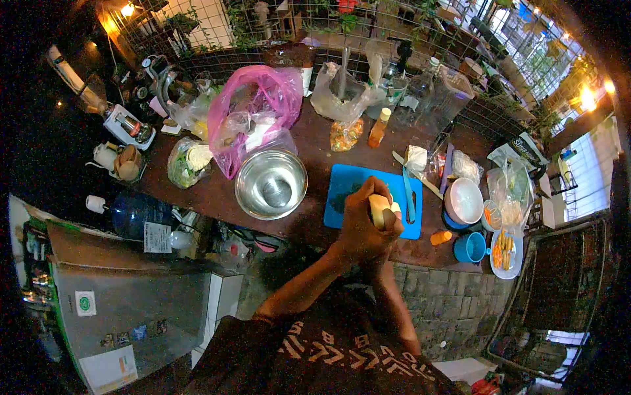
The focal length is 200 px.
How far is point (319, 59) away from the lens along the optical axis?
1.980 feet

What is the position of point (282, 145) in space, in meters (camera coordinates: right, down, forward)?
(-0.115, -0.186, 0.621)

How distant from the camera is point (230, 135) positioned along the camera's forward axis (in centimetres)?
55.0

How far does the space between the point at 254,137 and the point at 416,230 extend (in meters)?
0.584

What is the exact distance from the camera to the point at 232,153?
1.891ft

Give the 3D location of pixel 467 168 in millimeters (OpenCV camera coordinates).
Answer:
(526, -124, 567)

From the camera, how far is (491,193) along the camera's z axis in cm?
57.3

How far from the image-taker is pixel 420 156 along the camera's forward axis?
0.572 metres

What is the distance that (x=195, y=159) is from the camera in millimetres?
576

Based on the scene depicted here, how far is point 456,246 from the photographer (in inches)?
21.31

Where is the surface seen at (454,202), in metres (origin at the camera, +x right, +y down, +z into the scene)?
(0.462, -0.005, 0.572)

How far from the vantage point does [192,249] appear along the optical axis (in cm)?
99.0

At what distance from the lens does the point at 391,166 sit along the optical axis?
0.624 m

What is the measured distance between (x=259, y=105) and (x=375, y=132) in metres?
0.389
